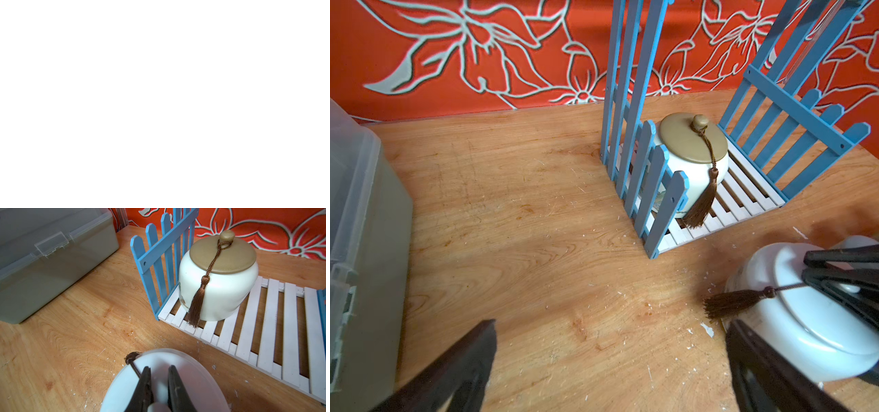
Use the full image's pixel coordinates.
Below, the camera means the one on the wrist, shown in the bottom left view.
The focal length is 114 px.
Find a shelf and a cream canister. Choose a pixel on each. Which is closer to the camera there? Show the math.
Shelf: pixel (264, 322), depth ≈ 22.0 cm
Cream canister: pixel (218, 287), depth ≈ 16.5 cm
Comparison: 16.5 < 22.0
Closer: cream canister
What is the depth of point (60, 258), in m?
0.325
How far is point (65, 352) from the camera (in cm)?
25.9
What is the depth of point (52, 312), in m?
0.330
